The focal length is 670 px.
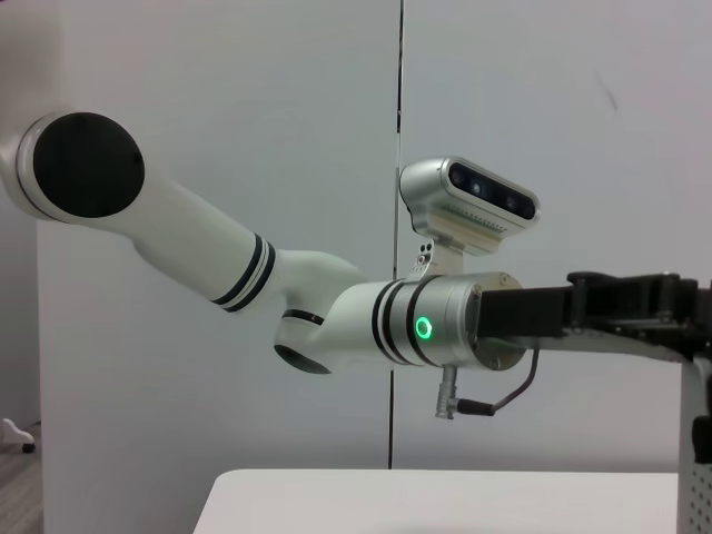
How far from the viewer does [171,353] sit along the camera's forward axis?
77.5 centimetres

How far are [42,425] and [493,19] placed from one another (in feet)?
2.21

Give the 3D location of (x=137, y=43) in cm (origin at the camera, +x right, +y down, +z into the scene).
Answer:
(-24.3, -24.3, 73.3)

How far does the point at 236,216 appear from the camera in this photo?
2.485 feet

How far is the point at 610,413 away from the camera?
2.604 feet

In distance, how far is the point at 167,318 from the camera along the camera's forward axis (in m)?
0.77

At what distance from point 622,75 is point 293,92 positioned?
358mm

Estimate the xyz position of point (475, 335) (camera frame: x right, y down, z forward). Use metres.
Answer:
(0.065, 0.038, 0.389)

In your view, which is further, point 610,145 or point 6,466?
point 6,466

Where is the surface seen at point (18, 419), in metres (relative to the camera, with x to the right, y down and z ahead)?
(-1.714, 0.752, 3.381)

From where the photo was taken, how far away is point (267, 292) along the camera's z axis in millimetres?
496

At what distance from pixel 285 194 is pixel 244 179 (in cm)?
4.8

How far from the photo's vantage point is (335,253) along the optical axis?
76.2 cm

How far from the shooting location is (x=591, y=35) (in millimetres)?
731

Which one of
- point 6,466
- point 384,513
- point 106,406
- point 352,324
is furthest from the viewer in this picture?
point 6,466

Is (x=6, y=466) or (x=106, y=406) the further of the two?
(x=6, y=466)

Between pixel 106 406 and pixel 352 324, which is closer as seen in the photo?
pixel 352 324

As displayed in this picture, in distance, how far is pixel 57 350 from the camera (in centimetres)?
76.8

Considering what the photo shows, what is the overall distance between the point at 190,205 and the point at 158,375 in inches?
15.13

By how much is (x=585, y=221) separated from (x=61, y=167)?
1.842 ft

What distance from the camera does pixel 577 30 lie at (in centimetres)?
73.0

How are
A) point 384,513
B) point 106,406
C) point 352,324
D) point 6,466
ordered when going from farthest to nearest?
1. point 6,466
2. point 106,406
3. point 384,513
4. point 352,324

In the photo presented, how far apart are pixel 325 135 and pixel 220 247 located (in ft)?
1.03
